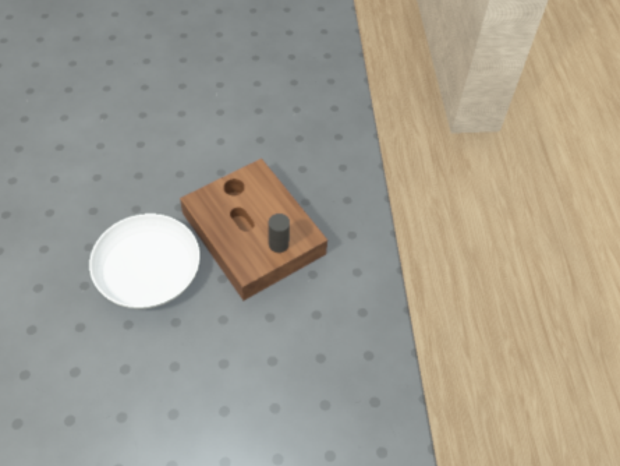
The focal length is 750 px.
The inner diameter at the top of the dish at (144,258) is 79 mm.
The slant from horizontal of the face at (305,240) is 1°.
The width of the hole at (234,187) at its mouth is 17 mm.
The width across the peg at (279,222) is 16 mm.
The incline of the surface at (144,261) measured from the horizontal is 0°.
